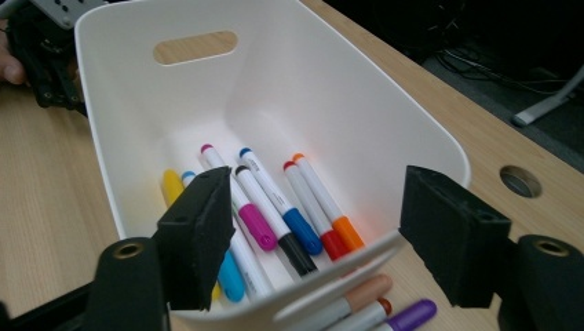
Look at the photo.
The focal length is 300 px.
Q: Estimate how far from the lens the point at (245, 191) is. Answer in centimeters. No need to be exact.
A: Roughly 30 centimeters
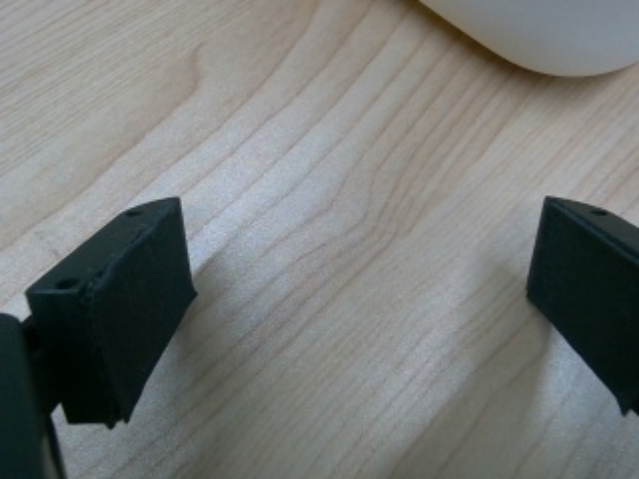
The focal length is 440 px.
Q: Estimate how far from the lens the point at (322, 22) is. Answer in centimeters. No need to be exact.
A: Roughly 14 centimeters
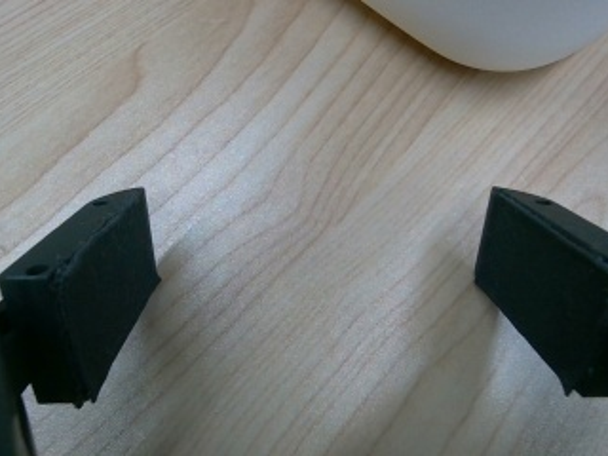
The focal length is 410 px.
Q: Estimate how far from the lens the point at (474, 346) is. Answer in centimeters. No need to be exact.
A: Roughly 10 centimeters
